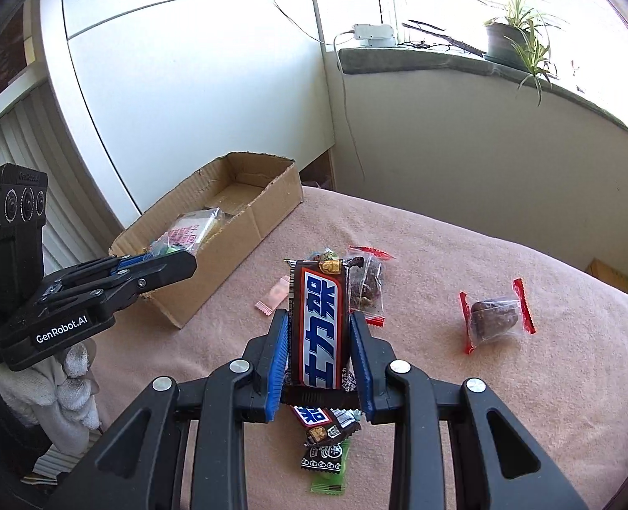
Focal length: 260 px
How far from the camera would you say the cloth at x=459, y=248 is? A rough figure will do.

0.26m

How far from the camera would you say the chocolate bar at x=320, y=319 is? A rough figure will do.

0.11m

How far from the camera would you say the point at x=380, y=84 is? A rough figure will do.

0.55m

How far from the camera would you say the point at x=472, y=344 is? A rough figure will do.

0.18m

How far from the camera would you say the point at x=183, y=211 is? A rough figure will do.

0.37m

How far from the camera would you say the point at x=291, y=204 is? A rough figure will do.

0.34m

